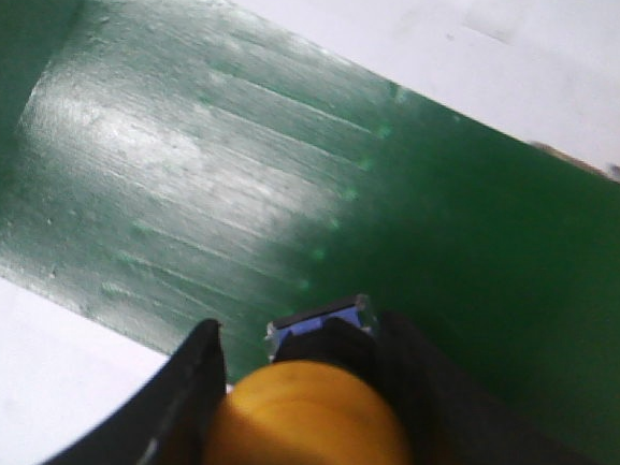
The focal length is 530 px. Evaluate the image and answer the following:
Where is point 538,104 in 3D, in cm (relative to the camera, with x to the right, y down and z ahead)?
(12.4, -7.0, 29.1)

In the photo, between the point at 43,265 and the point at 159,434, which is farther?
the point at 43,265

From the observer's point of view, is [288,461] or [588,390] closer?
[288,461]

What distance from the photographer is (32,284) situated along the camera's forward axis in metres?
0.225

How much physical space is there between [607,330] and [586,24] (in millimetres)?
170

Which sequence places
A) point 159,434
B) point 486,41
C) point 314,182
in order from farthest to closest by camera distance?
1. point 486,41
2. point 314,182
3. point 159,434

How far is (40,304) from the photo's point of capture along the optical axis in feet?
0.962

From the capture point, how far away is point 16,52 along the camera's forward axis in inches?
8.76

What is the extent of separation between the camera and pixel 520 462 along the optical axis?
0.212 feet

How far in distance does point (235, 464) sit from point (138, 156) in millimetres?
166

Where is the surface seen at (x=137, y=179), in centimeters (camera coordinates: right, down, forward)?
(-7.4, -2.2, 22.4)

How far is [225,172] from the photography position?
223mm

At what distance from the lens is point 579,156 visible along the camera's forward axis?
0.291 metres

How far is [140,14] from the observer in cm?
22.2

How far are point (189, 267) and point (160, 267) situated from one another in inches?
0.49

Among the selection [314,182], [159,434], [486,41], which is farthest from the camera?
[486,41]

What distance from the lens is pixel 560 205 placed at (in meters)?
0.222

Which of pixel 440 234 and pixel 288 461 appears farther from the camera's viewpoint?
pixel 440 234

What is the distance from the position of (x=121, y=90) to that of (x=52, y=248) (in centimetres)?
7.3

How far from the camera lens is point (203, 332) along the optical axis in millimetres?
106

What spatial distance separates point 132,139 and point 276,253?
0.258 ft

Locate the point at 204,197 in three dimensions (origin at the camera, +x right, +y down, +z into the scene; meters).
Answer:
(-0.045, -0.015, 0.224)

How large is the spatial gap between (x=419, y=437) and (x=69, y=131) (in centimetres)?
19.7
